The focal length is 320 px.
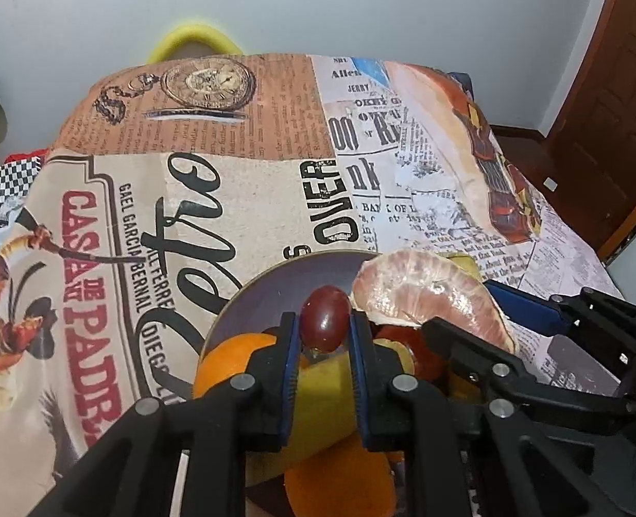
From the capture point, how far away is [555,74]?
1292 millimetres

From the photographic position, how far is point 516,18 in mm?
978

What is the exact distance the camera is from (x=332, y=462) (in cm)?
11.5

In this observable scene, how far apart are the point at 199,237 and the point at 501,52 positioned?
1699 millimetres

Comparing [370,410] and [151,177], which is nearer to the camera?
[370,410]

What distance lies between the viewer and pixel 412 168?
1.118 feet

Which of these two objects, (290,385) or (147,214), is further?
(147,214)

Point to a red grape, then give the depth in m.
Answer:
(326,326), 0.114 m

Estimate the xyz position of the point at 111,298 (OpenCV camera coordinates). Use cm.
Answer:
(-16.4, 3.4, 21.1)

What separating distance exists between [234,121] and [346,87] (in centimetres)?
17.1

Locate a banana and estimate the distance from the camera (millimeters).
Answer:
[322, 404], 114 millimeters

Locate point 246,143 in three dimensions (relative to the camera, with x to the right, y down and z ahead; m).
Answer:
(-0.081, -0.129, 0.333)

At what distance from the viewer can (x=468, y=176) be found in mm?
325

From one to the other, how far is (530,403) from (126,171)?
35.8 centimetres

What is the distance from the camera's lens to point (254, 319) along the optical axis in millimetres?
198

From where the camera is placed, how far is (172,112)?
0.313 m

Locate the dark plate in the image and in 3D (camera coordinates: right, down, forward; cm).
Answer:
(255, 291), at (-4.2, 2.2, 20.8)

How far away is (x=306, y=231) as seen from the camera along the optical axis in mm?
279

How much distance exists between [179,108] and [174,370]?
0.293m

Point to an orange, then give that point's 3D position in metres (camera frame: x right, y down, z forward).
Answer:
(340, 502), at (0.008, 0.104, 0.104)

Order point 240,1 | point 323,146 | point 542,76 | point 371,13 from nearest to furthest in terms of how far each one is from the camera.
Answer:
point 323,146 < point 240,1 < point 371,13 < point 542,76
